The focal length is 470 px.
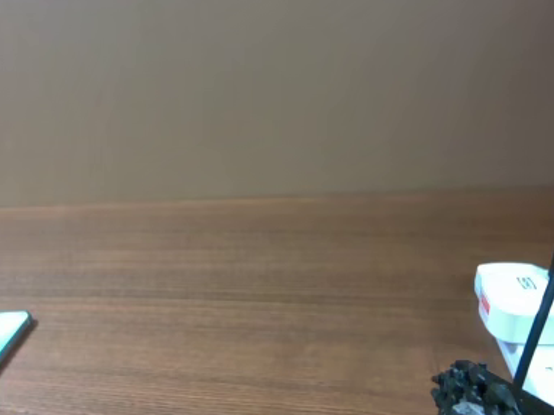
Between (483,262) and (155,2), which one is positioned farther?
(155,2)

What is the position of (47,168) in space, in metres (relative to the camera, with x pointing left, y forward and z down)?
(0.336, 0.650, -0.057)

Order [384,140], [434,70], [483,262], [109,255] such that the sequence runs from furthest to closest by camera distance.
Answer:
1. [384,140]
2. [434,70]
3. [109,255]
4. [483,262]

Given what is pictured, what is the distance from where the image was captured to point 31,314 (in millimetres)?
427

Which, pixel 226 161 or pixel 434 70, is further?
pixel 226 161

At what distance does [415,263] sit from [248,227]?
19.4 cm

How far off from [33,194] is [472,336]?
604 mm

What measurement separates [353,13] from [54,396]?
483 millimetres

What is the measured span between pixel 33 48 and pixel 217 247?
358 millimetres

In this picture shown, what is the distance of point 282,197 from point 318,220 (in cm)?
8.6

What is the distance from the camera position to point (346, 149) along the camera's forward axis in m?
0.608

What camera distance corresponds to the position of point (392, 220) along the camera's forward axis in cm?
55.2

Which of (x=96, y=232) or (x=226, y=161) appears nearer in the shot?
(x=96, y=232)

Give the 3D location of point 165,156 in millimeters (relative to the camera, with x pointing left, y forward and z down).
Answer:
(153, 629, -69)

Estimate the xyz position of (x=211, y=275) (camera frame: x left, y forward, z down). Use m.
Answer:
(0.067, 0.470, 0.069)

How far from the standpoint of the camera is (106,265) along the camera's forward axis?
501 millimetres

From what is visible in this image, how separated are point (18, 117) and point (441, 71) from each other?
0.552 m

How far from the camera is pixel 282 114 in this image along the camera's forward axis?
1.946 ft

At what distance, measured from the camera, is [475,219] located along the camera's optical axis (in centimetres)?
54.3

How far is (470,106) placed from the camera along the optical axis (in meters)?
0.575

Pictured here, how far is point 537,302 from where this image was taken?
1.047 feet

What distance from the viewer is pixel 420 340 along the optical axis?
37.1cm

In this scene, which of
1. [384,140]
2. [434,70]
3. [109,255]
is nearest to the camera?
[109,255]
